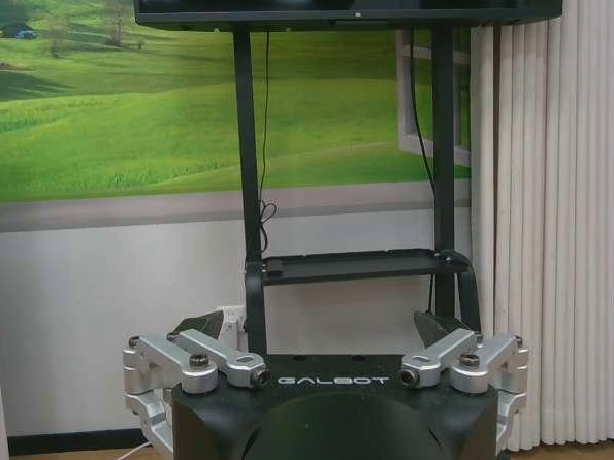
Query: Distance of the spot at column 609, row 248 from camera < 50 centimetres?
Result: No.
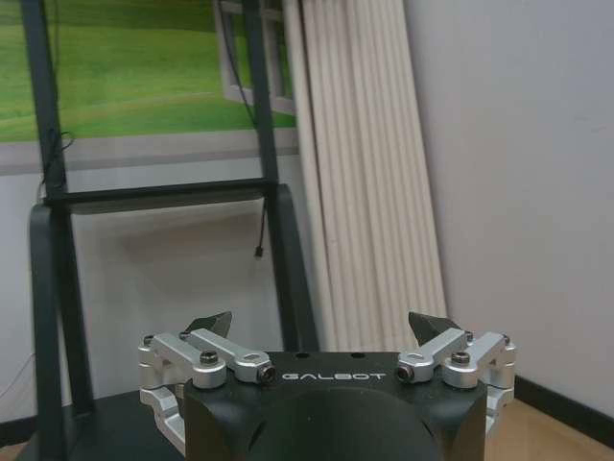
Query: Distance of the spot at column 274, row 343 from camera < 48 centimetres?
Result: No.
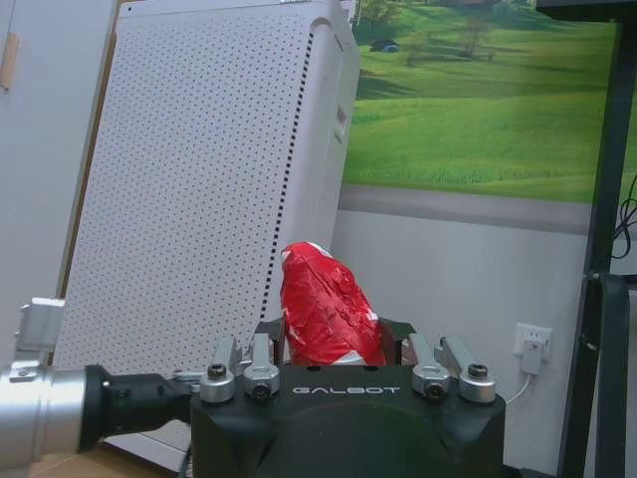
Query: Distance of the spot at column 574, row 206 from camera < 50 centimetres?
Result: No.
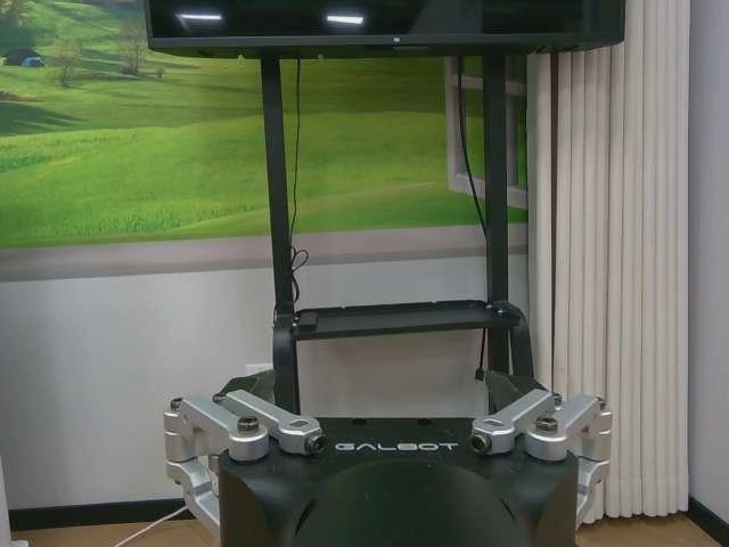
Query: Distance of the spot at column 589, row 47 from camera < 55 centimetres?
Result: No.
